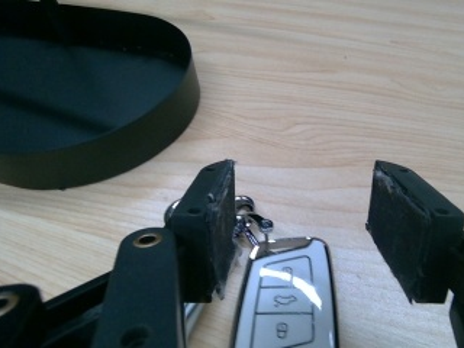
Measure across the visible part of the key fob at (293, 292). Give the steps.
Physical size ~ 3.6 cm
Endpoints: (241, 292), (332, 292)
Apparent size = 332 - 241 = 91 px
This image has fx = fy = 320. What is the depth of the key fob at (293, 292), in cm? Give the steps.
Distance = focal length * physical size / apparent size = 320 * 3.6 / 91 = 12.7 cm
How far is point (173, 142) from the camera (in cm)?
20.0
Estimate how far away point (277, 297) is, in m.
0.122
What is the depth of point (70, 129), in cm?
20.6
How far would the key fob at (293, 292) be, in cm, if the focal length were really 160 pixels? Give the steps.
Distance = focal length * physical size / apparent size = 160 * 3.6 / 91 = 6.3 cm
